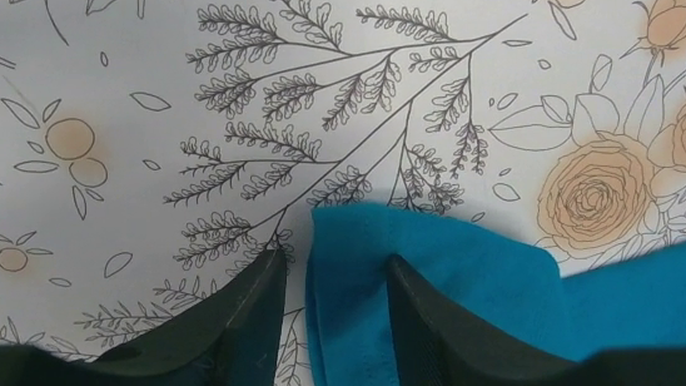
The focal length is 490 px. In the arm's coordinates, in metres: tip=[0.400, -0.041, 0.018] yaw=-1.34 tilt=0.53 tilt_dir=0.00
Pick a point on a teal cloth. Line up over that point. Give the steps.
Teal cloth: pixel (676, 296)
Where the gripper would land: (332, 262)
Error right in the image ~ 0.123 m
Error up in the image ~ -0.022 m
Image right, in the arm's axes = (cos(yaw), sin(yaw)) = (cos(-1.34), sin(-1.34)) = (0.229, -0.973)
Image up, in the arm's axes = (-sin(yaw), cos(yaw)) = (0.973, 0.229)
Move = error right * image right + error up * image up = 0.123 * (0.229, -0.973) + (-0.022) * (0.973, 0.229) = (0.007, -0.125) m
Target = tip + move = (0.400, -0.041) + (0.007, -0.125) = (0.407, -0.166) m
Distance to move = sqrt(0.007**2 + (-0.125)**2) = 0.125 m
Lined up before the move (within 0.02 m)? 0.125 >= 0.02, so no
